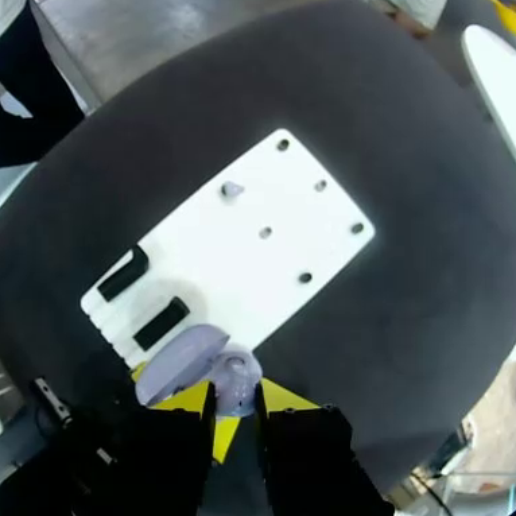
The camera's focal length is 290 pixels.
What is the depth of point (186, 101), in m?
0.287
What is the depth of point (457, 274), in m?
0.299
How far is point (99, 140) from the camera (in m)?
0.280
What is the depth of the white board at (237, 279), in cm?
29.4
